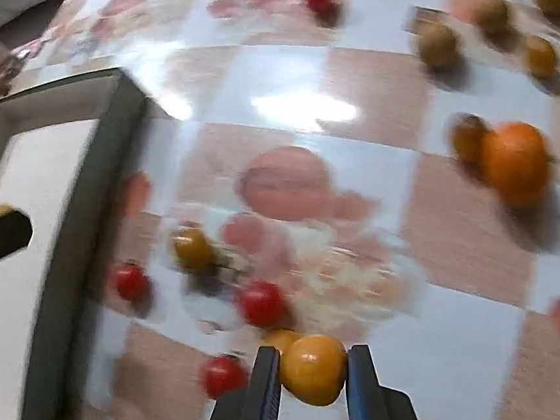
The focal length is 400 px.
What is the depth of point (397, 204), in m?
0.19
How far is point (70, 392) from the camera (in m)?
0.22
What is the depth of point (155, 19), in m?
0.28
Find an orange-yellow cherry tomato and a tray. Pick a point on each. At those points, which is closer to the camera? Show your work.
Orange-yellow cherry tomato: at (313, 370), depth ≈ 10.9 cm
Tray: at (98, 203), depth ≈ 23.6 cm
Depths: 10.9 < 23.6
Closer: orange-yellow cherry tomato
